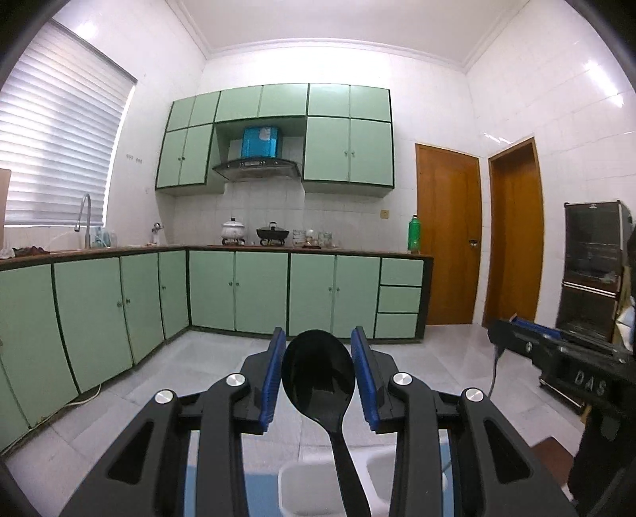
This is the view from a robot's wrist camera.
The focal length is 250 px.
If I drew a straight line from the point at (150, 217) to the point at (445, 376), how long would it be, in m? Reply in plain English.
The straight-line distance between the point at (150, 217) and the point at (445, 376) is 2.86 metres.
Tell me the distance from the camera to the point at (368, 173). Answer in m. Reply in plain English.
The picture puts the point at (368, 173) at a depth of 1.90 metres.
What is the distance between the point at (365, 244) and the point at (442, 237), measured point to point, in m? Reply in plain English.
The 3D distance between the point at (365, 244) and the point at (442, 237) comes to 0.87 metres.
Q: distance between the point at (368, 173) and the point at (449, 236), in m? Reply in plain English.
The Euclidean distance from the point at (368, 173) to the point at (449, 236) measures 1.20 metres.
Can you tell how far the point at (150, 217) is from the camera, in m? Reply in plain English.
Relative to the camera, the point at (150, 217) sits at a depth of 1.96 metres.
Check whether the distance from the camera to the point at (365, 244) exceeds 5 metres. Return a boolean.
False
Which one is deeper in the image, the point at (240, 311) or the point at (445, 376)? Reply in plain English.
Of the pair the point at (445, 376) and the point at (240, 311), the one farther out is the point at (240, 311).
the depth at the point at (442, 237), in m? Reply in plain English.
The camera sees the point at (442, 237) at a depth of 2.36 metres.
